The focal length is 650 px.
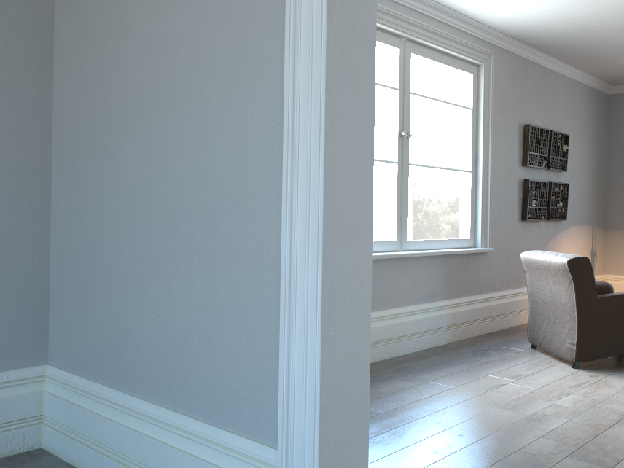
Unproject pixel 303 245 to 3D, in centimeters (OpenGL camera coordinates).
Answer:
(-2, -3, -182)

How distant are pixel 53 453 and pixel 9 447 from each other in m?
0.18

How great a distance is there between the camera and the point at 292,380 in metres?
1.85

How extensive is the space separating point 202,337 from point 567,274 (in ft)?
10.4

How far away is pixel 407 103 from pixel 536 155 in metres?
2.19

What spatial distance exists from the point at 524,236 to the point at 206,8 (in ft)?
16.6

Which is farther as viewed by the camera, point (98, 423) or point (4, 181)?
point (4, 181)

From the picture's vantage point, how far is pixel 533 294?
202 inches

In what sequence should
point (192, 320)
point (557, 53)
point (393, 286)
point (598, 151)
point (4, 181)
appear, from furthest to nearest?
point (598, 151)
point (557, 53)
point (393, 286)
point (4, 181)
point (192, 320)

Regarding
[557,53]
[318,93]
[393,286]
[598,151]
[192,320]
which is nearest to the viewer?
[318,93]

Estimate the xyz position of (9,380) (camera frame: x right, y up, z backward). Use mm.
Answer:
(-1291, -626, -2799)

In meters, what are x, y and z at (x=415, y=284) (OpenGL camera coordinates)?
(0.81, -0.40, -5.07)

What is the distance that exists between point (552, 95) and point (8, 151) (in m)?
5.75

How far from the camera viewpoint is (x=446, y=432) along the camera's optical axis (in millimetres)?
3163

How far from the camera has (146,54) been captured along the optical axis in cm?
240

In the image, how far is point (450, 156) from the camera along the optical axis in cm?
2546

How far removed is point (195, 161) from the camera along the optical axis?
2.20 m

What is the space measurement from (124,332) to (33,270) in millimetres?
665

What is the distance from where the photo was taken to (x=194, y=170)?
2202 mm

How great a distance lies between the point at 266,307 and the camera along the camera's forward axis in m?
1.96

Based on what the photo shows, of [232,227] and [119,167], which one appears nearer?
[232,227]

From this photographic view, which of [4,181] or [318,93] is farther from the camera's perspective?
[4,181]

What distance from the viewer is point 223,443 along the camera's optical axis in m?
2.06
